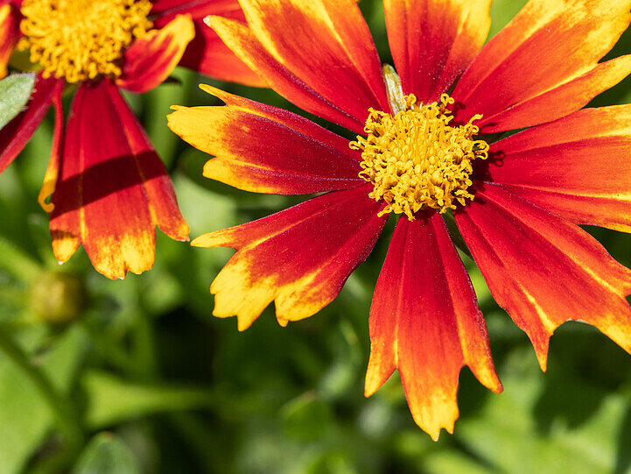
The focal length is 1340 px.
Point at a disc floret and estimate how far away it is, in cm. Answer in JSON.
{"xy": [419, 157], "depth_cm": 11.5}
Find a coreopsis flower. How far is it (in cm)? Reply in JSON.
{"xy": [439, 163], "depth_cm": 11.5}
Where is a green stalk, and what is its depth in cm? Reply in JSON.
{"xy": [3, 345], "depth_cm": 11.4}
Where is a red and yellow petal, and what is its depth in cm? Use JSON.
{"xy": [607, 165], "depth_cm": 11.0}
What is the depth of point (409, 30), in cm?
11.7
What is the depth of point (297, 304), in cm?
10.6
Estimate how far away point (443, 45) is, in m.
0.12
